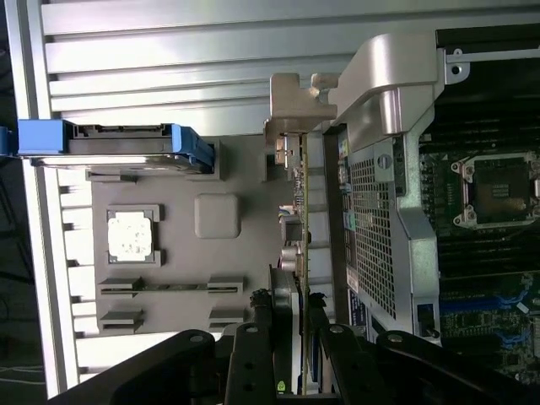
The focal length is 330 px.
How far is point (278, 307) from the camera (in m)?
0.137
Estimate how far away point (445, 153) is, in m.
0.339
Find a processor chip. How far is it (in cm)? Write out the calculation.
Location: (501, 186)
Endpoints: (498, 160), (503, 221)
Apparent size = √((503 − 498)² + (221 − 160)²) = 61 px
Real size ≈ 6.4 cm
Distance from the camera = focal length × real size / apparent size = 330 × 6.4 / 61 = 34.6 cm
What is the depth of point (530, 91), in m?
0.304
